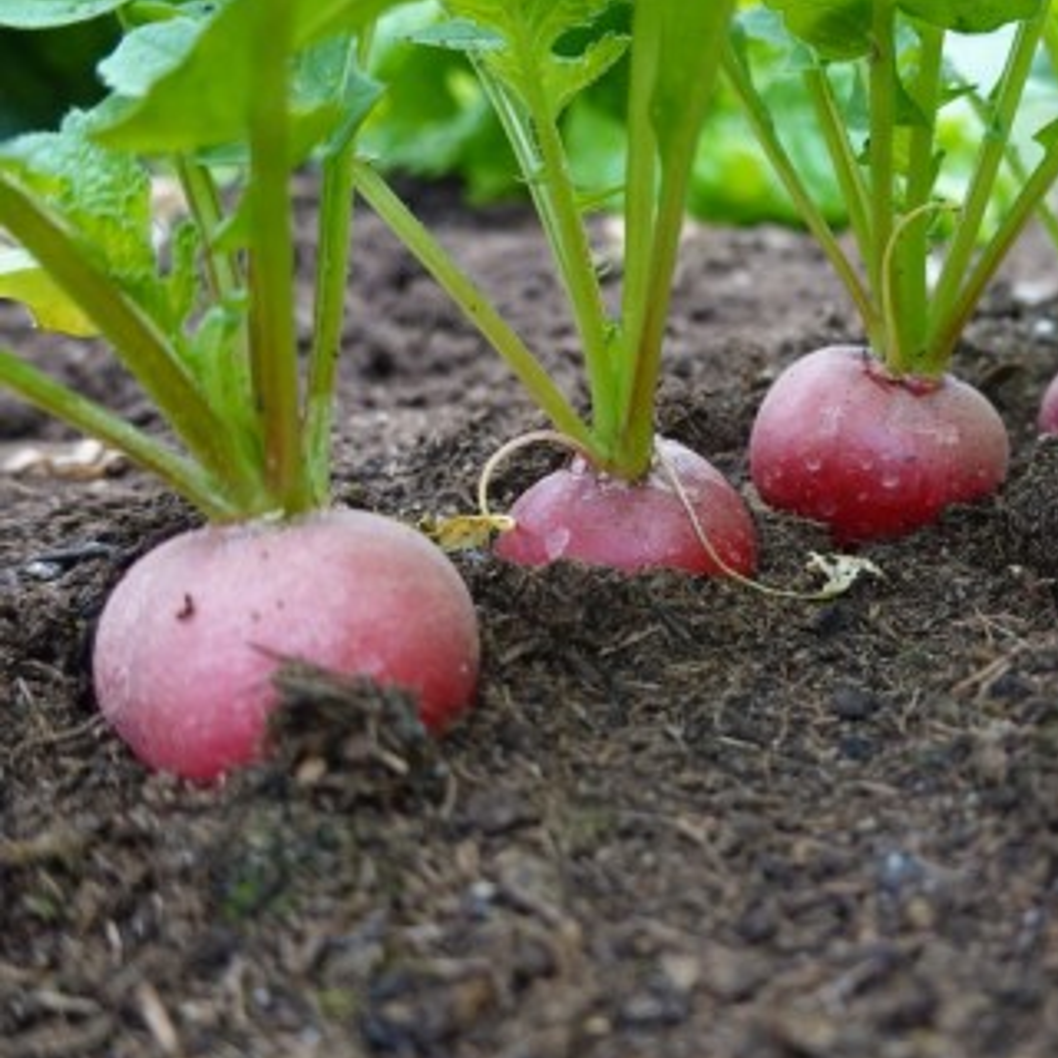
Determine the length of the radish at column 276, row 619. 4.0 cm.
